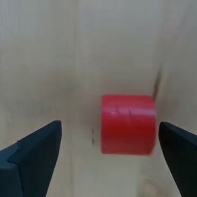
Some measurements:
(1) How far off are the gripper fingertips from the small red block at [128, 125], in m? Number only.
Solution: 0.014
